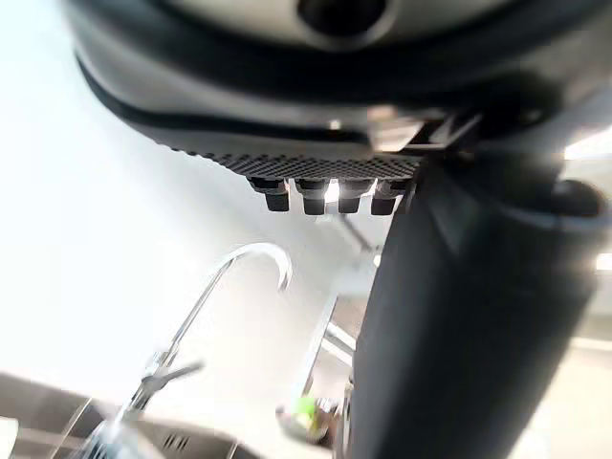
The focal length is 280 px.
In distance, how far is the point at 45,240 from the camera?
3.329 ft

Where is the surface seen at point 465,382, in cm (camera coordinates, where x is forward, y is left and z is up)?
(5.2, -2.6, -2.5)

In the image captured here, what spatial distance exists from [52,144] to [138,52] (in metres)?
1.41

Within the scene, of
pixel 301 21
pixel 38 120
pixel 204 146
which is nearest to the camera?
pixel 301 21

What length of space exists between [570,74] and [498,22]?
14 millimetres

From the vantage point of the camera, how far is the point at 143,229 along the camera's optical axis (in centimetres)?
123.0

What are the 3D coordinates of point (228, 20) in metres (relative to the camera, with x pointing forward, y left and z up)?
(0.040, 0.012, 0.031)

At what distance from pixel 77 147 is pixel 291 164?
1408mm

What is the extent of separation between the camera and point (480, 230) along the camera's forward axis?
0.147ft

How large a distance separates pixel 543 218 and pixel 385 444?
2.24 inches

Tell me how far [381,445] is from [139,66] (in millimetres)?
88

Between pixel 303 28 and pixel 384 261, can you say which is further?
pixel 384 261

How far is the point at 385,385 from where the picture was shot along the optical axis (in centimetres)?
6.3

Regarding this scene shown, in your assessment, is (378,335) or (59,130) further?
(59,130)

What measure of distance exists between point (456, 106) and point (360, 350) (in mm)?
57

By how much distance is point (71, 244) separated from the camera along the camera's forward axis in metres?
1.06

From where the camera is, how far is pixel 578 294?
43mm

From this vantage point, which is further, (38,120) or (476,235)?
(38,120)

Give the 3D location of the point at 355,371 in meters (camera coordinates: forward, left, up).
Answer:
(0.074, -0.010, -0.033)

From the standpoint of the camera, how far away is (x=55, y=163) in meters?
1.04

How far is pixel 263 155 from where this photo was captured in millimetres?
64

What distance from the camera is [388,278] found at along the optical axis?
0.208ft

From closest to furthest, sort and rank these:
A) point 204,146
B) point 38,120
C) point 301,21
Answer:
1. point 301,21
2. point 204,146
3. point 38,120
